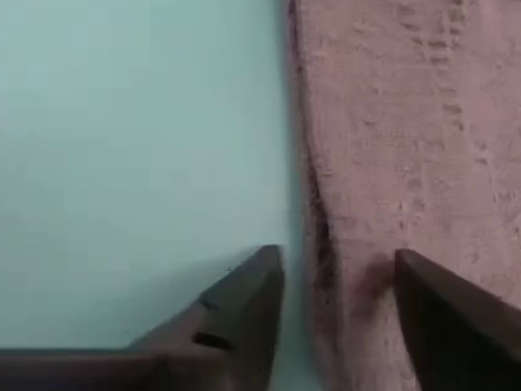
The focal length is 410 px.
### how far from the fabric at [501, 77] are the gripper tips right now
[m] No need to be exact.
0.08 metres

